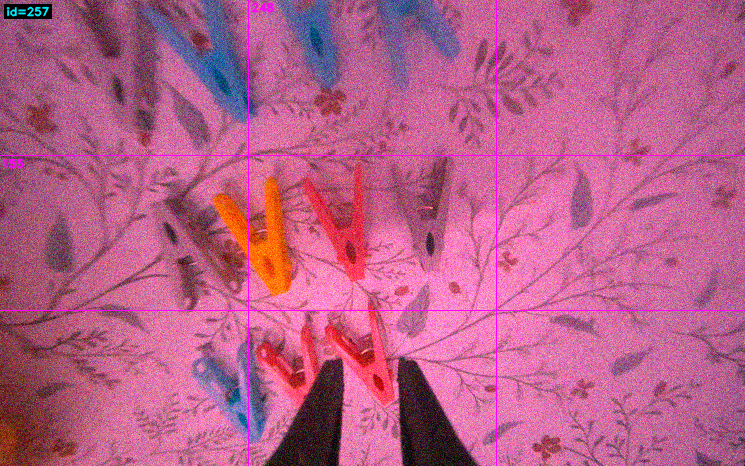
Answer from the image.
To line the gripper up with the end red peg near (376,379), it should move 0.004 m right and 0.054 m down.
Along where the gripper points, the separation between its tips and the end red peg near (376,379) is 0.037 m.
